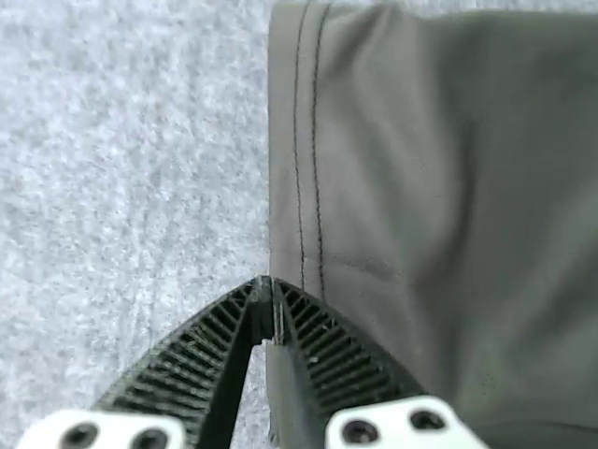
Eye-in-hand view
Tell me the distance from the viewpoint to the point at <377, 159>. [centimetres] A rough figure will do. 14 centimetres
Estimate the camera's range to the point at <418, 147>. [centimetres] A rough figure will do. 13 centimetres
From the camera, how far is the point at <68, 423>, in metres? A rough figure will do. 0.07 metres
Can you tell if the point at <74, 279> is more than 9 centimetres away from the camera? Yes
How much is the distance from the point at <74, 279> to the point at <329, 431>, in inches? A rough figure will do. 5 inches
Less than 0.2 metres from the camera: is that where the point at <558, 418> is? Yes
